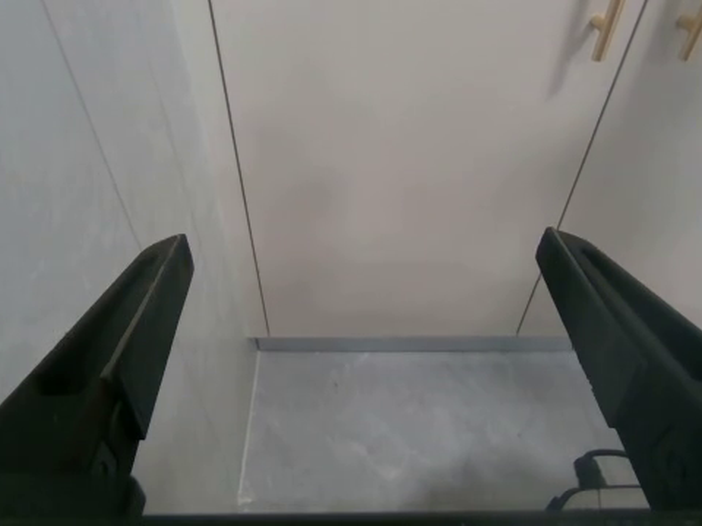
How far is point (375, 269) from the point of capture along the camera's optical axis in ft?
2.151

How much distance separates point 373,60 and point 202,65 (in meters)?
0.167

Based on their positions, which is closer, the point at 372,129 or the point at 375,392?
the point at 372,129

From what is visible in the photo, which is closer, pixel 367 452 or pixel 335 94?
pixel 335 94

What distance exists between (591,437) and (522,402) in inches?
4.30

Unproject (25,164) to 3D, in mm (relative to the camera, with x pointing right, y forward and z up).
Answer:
(-150, 212, 46)

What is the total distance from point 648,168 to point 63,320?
2.011ft

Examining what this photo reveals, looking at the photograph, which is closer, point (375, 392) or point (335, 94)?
point (335, 94)

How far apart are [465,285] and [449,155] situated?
0.725 feet

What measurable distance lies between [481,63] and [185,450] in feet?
1.524

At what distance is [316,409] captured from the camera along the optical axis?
76.1 cm

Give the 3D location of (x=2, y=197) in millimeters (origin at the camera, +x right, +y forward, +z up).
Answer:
(-150, 198, 28)

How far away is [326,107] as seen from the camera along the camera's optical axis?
0.489 m

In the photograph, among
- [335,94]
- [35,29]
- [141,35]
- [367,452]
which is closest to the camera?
[35,29]

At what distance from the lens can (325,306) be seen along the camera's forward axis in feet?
2.330

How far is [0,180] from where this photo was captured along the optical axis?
0.197m

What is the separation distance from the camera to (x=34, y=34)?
8.51 inches

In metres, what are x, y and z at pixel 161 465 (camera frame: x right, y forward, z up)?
(-0.156, 0.382, -0.167)

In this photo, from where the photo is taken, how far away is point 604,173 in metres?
0.566

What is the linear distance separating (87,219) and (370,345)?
24.70 inches

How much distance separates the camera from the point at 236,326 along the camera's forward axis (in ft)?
2.182

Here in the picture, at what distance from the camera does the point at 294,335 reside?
757 mm

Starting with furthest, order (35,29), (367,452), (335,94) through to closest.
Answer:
1. (367,452)
2. (335,94)
3. (35,29)
